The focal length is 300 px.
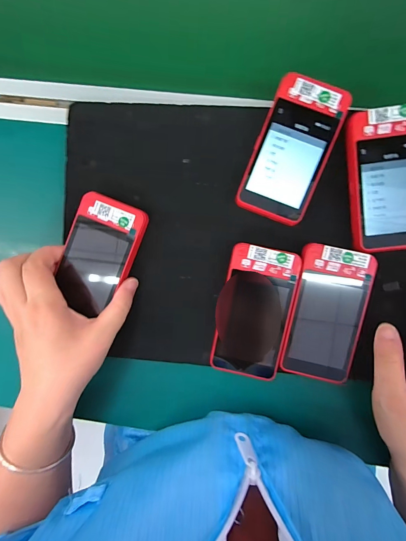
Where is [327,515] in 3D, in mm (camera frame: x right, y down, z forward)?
(81, 160, 195)

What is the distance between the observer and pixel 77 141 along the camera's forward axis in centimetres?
29.3

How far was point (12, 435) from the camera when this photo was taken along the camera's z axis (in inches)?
10.01

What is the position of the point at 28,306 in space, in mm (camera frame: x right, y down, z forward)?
(-140, 29, 240)

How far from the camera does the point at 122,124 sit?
0.953 ft

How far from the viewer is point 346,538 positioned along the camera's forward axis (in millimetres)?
187

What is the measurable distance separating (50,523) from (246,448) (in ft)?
0.506

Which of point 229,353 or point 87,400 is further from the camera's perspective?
point 229,353

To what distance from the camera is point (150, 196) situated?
0.955 ft

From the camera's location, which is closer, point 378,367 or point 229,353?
point 378,367

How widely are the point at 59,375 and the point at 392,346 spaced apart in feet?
0.893

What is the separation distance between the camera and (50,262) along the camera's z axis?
26.6cm

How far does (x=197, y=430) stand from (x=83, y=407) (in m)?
0.125

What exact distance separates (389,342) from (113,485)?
0.813ft

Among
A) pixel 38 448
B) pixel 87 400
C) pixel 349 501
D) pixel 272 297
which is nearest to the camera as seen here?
pixel 349 501

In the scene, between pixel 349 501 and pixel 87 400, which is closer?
pixel 349 501

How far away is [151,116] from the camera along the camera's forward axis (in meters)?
0.287

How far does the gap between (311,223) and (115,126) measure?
0.210 meters

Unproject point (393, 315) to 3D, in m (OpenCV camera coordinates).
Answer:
(0.178, 0.042, 0.280)

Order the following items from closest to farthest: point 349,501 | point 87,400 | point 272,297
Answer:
point 349,501 → point 87,400 → point 272,297

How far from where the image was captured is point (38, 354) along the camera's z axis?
239mm

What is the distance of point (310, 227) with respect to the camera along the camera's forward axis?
0.923ft

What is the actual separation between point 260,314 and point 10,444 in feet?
0.883
